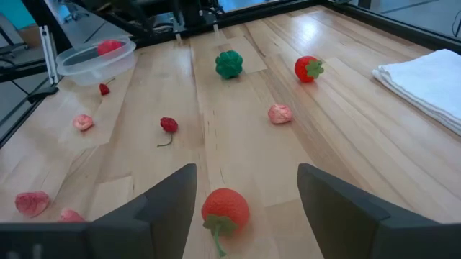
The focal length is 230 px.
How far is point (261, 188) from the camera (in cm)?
23.2
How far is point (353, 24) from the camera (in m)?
0.512
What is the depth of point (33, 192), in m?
0.265
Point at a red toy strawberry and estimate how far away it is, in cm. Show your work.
Pixel: (307, 65)
Edges: (298, 58), (317, 77)
Size in pixels = √((317 - 298)² + (77 - 58)²) = 27 px
Physical size ≈ 3.9 cm
Depth = focal length · physical size / size in pixels = 230 · 3.9 / 27 = 33.2 cm
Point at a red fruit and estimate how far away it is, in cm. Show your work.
Pixel: (108, 46)
Edges: (96, 50), (119, 41)
Size in pixels = √((119 - 96)² + (50 - 41)²) = 25 px
Physical size ≈ 5.7 cm
Depth = focal length · physical size / size in pixels = 230 · 5.7 / 25 = 52.4 cm
